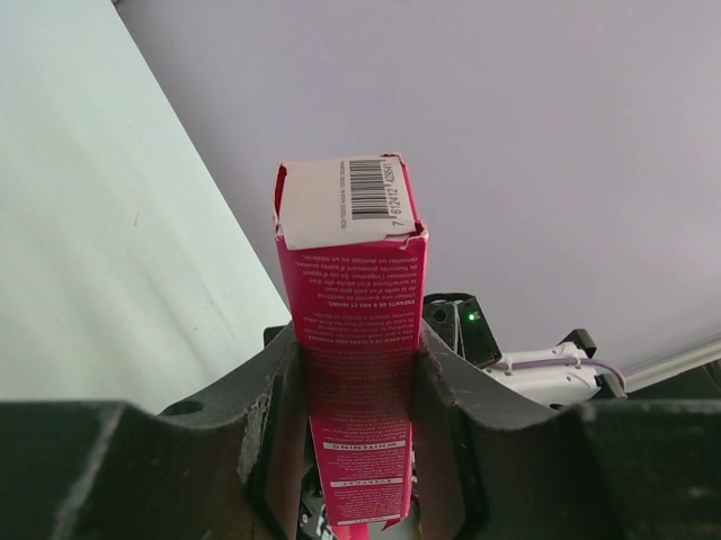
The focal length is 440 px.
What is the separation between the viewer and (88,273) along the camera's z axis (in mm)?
395

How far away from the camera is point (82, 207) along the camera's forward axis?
424mm

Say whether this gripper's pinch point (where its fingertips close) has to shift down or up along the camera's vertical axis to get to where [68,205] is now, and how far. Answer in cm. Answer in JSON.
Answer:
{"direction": "up", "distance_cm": 8.1}

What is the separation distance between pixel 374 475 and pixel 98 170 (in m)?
0.468

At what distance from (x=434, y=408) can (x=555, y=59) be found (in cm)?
77.9

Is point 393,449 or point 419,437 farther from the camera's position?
point 393,449

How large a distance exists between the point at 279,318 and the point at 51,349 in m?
0.418

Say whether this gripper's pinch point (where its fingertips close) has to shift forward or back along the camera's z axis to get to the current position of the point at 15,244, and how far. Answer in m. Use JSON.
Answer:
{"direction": "forward", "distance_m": 0.192}

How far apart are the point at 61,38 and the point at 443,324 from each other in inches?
21.72

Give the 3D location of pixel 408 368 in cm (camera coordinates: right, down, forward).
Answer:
(1.2, 2.6, 12.0)

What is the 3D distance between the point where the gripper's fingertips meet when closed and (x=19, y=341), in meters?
0.296

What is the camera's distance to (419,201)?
31.12 inches

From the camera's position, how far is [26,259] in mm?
344

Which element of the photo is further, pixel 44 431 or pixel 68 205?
pixel 68 205

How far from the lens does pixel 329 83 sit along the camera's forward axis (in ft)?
2.443

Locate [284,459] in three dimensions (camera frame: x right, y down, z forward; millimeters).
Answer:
(-17, 41, 96)

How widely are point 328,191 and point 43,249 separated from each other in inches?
14.31

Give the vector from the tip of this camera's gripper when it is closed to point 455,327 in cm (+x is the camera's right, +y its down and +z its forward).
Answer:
(6.4, 1.9, 14.9)

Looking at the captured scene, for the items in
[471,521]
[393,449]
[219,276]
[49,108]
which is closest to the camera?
[471,521]

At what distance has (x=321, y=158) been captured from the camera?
2.561 ft

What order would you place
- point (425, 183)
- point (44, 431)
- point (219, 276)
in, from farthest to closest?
point (425, 183) > point (219, 276) > point (44, 431)

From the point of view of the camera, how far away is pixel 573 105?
72.2 cm

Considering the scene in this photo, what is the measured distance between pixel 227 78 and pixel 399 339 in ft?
2.529

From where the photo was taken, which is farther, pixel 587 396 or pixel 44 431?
pixel 587 396

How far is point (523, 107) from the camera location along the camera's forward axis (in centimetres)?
73.0

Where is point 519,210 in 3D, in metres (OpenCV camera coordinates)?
(0.277, -0.111, 0.782)

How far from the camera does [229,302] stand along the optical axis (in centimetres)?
60.6
